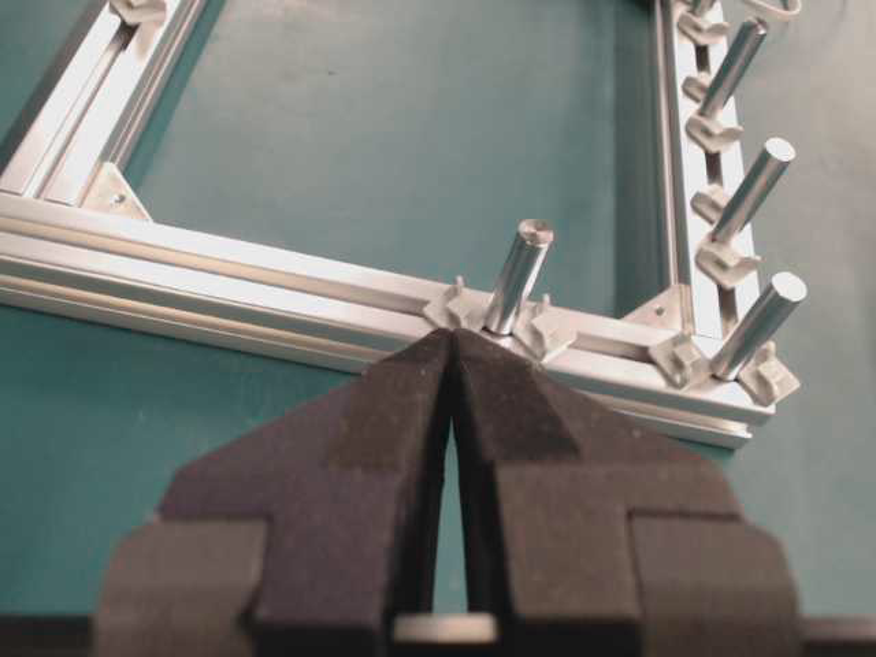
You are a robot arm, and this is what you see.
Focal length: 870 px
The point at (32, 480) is 0.0 inches above the table.
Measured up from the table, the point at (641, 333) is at 1.1 inches.
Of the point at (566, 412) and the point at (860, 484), the point at (860, 484) is lower.
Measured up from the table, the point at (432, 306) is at 1.0 inches.
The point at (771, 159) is 3.2 inches above the table.
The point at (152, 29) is 1.0 inches above the table.
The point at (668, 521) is 8.9 inches above the table.
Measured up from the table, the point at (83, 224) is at 1.1 inches.
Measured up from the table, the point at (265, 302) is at 1.0 inches.
